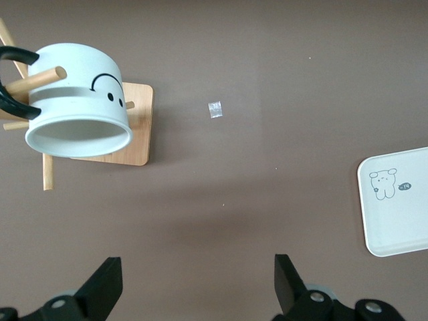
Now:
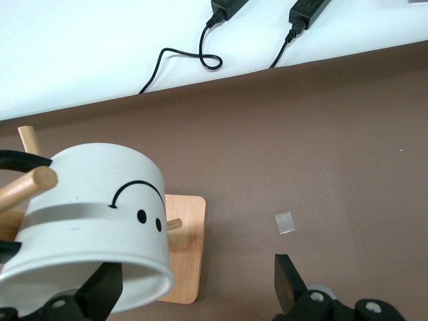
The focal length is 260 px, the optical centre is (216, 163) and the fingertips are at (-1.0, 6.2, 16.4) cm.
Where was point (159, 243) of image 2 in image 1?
[122, 113]
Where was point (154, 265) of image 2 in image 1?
[121, 124]
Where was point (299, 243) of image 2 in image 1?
[224, 125]
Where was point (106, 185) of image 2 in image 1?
[85, 76]
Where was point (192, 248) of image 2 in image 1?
[143, 126]
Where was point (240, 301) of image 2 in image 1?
[179, 164]
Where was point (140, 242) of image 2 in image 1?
[112, 111]
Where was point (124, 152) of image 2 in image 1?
[92, 51]
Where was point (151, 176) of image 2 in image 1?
[113, 70]
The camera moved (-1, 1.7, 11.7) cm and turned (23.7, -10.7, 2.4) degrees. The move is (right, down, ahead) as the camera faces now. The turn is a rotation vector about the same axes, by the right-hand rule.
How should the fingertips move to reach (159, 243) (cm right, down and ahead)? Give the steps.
Match in image 1: (122, 113)
Lens distortion: small
With the camera's turn undone = (122, 113) rotated by (-23.7, 10.7, -2.4) degrees = (174, 225)
Parallax in y = 225 - 243 = -18 px
Pixels from centre = 225 - 163 = 62 px
Depth = (focal length * move down - pixels from centre * move ahead) / parallax = (260 * 1.7 - 62 * 11.7) / (-18) = (442 - 725.4) / (-18) = -283.4 / (-18) = 15.7 cm
Right of the camera = (x - centre x) * depth / focal length = (159 - 216) * 15.7 / 260 = -3.4 cm
Down from the camera = (y - centre y) * depth / focal length = (243 - 163) * 15.7 / 260 = 4.8 cm
Offset = (right, down, depth) - fingertips = (-3.4, 4.8, 15.7) - (-1.0, 6.2, 16.4) = (-2.4, -1.4, -0.7) cm
Would closing now pinch that exact spot? maybe
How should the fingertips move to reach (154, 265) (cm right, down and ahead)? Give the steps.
Match in image 1: (121, 124)
Lens distortion: small
With the camera's turn undone = (121, 124) rotated by (-23.7, 10.7, -2.4) degrees = (173, 236)
Parallax in y = 236 - 265 = -29 px
Pixels from centre = 236 - 163 = 73 px
Depth = (focal length * move down - pixels from centre * move ahead) / parallax = (260 * 1.7 - 73 * 11.7) / (-29) = (442 - 854.1) / (-29) = -412.1 / (-29) = 14.2 cm
Right of the camera = (x - centre x) * depth / focal length = (154 - 216) * 14.2 / 260 = -3.4 cm
Down from the camera = (y - centre y) * depth / focal length = (265 - 163) * 14.2 / 260 = 5.6 cm
Offset = (right, down, depth) - fingertips = (-3.4, 5.6, 14.2) - (-1.0, 6.2, 16.4) = (-2.4, -0.6, -2.2) cm
Would closing now pinch that exact spot? maybe
